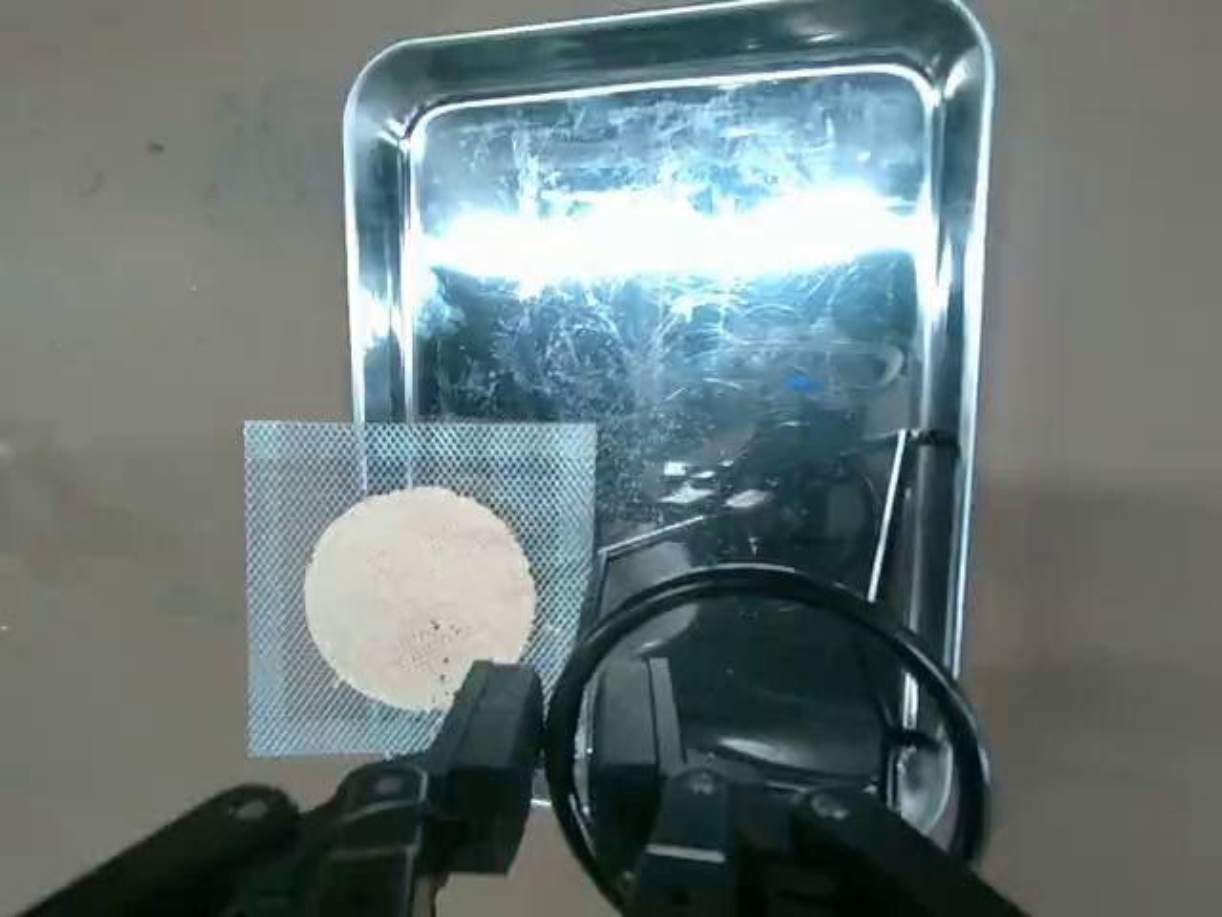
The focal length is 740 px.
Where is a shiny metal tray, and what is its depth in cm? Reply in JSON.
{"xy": [690, 230], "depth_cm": 24.5}
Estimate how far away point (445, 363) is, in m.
0.27
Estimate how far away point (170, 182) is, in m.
0.30
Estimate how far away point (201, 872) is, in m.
0.08
